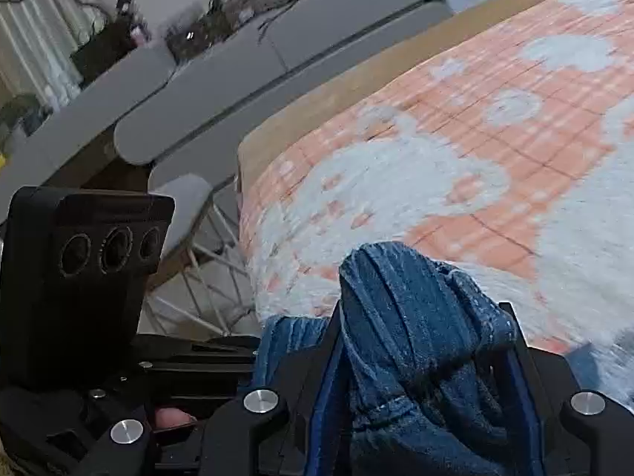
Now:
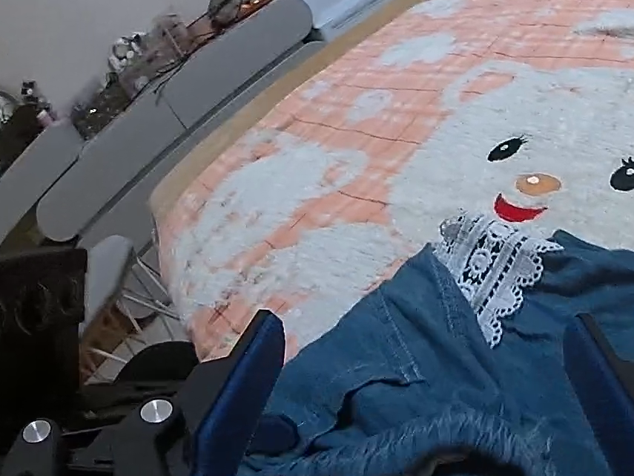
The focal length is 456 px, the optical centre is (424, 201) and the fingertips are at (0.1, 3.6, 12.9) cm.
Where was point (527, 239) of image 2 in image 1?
out of view
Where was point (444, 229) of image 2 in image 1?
[623, 335]
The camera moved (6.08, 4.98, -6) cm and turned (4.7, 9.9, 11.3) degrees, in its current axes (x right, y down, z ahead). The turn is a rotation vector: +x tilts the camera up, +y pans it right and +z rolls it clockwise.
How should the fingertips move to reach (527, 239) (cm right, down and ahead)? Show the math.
Same point in image 1: out of view, so can't triangulate
Depth ~ 23.1 cm
Right of the camera = (x - centre x) * depth / focal length = (527 - 424) * 23.1 / 456 = 5.2 cm
Down from the camera = (y - centre y) * depth / focal length = (239 - 201) * 23.1 / 456 = 1.9 cm
Offset = (right, down, depth) - fingertips = (5.2, 1.9, 23.1) - (0.1, 3.6, 12.9) = (5.1, -1.7, 10.2) cm
Would closing now pinch that exact spot? no
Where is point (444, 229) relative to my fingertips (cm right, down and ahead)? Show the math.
Same point in image 1: (623, 335)
Lens distortion: too large to triangulate
Depth ~ 26.3 cm
Right of the camera = (x - centre x) * depth / focal length = (444 - 424) * 26.3 / 456 = 1.2 cm
Down from the camera = (y - centre y) * depth / focal length = (229 - 201) * 26.3 / 456 = 1.6 cm
Offset = (right, down, depth) - fingertips = (1.2, 1.6, 26.3) - (0.1, 3.6, 12.9) = (1.1, -2.0, 13.4) cm
Would closing now pinch that exact spot? no
